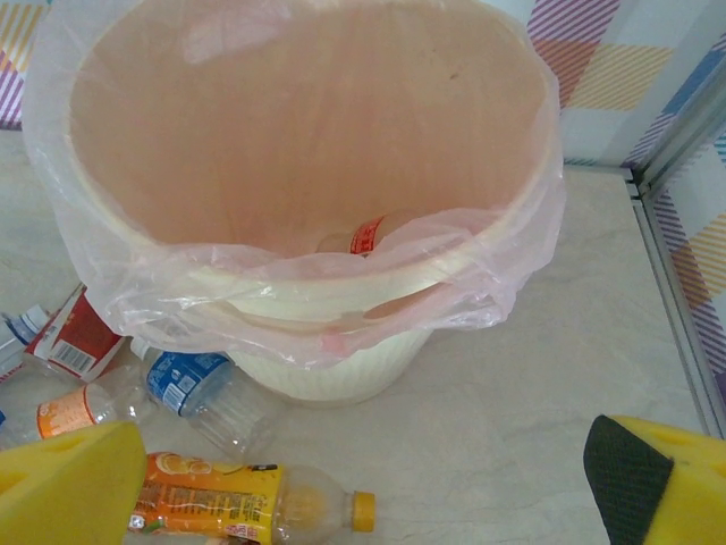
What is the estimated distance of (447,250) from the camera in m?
0.19

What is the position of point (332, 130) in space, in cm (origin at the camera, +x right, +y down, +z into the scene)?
(-2.4, -13.8, 42.8)

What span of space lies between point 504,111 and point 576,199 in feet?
1.25

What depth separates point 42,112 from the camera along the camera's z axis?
0.714 ft

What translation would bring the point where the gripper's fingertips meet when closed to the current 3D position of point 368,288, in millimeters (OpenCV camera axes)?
(3, -29, 97)

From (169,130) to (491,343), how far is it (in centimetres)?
37.9

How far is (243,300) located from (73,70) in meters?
0.17

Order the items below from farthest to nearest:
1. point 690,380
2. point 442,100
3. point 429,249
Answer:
point 690,380 > point 442,100 > point 429,249

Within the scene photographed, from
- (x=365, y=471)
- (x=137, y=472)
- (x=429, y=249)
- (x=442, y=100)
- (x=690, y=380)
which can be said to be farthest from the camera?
(x=690, y=380)

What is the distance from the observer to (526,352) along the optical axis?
48.9cm

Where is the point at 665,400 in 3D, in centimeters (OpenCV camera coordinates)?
(32.8, 13.4, 47.1)

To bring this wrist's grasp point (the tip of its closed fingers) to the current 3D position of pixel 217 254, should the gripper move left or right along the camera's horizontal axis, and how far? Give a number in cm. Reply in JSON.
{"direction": "left", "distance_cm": 5.8}

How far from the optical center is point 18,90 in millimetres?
582

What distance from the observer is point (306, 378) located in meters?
0.35

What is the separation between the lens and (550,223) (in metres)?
0.21

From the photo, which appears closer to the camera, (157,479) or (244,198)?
(157,479)

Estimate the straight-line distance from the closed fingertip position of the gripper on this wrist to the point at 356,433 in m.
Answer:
0.37

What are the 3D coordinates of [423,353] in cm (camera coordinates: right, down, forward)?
(7.1, 8.6, 48.3)

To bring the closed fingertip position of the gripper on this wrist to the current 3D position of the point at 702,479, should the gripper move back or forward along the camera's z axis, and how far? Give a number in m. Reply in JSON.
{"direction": "back", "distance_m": 0.029}

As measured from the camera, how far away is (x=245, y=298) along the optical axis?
18.6 centimetres

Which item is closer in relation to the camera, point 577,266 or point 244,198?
point 244,198

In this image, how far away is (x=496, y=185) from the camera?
11.95 inches

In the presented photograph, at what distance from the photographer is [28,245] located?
526 mm

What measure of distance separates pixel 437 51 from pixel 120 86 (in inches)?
8.53

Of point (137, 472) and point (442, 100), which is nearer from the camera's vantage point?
point (137, 472)

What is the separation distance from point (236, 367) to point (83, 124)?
0.865 ft

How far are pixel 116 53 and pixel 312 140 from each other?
195mm
